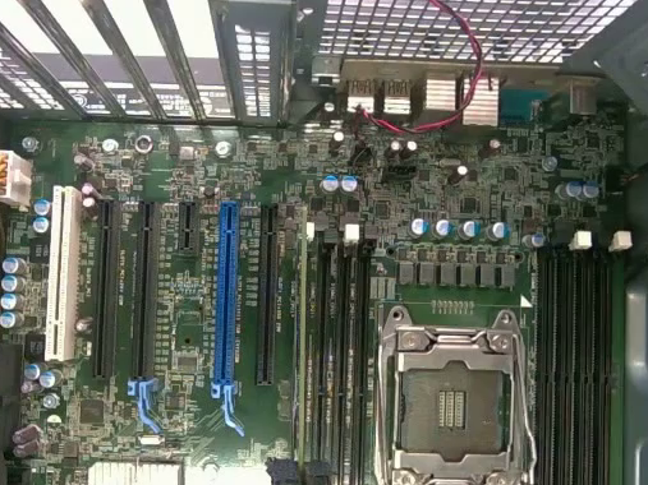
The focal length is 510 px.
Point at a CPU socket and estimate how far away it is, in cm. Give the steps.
Position in the image: (453, 430)
Edge pixels: (375, 407), (527, 409)
Size in pixels = √((527 − 375)² + (409 − 407)²) = 152 px
Actual size ≈ 7.9 cm
Distance = focal length × actual size / size in pixels = 510 × 7.9 / 152 = 26.5 cm
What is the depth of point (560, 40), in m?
0.207
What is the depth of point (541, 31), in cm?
20.0
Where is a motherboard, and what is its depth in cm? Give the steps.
Position in the image: (246, 296)
Edge pixels: (17, 340), (620, 345)
Size in pixels = √((620 − 17)² + (345 − 340)²) = 603 px
Actual size ≈ 31.1 cm
Distance = focal length × actual size / size in pixels = 510 × 31.1 / 603 = 26.3 cm
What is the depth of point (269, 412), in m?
0.256
